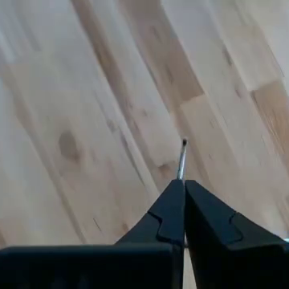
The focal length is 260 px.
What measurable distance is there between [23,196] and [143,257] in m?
0.274

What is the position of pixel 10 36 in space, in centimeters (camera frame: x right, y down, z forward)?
(-14.1, -11.5, 28.7)

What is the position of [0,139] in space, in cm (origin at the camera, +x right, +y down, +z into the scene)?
(-14.9, -0.5, 28.1)

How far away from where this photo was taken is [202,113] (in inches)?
10.77

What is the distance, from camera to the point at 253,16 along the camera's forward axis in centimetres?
27.7

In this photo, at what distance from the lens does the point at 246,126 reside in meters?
0.271

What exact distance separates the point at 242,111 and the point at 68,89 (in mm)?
185

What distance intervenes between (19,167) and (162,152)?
0.487ft

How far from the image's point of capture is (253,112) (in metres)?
0.271

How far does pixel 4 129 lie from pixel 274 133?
28.4 centimetres

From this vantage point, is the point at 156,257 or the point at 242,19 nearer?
the point at 156,257

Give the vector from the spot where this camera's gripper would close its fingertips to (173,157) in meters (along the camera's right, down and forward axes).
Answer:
(0.012, -0.005, 0.164)

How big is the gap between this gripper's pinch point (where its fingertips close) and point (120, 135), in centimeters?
17.5

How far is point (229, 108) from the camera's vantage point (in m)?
0.273

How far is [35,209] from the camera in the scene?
0.275m

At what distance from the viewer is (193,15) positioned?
0.280 m

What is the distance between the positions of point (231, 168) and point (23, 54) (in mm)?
251

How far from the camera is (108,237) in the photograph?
27.0 centimetres

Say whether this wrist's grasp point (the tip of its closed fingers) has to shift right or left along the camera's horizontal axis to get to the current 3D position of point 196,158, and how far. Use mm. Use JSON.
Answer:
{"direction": "right", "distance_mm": 36}

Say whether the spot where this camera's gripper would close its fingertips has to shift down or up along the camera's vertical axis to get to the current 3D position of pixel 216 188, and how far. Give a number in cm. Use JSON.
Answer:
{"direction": "down", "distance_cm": 2.7}

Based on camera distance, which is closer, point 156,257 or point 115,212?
point 156,257

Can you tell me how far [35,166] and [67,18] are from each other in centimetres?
16.1

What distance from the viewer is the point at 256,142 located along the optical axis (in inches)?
10.59

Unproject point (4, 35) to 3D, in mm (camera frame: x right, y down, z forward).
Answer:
(-148, -116, 287)

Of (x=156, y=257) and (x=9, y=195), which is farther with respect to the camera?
(x=9, y=195)
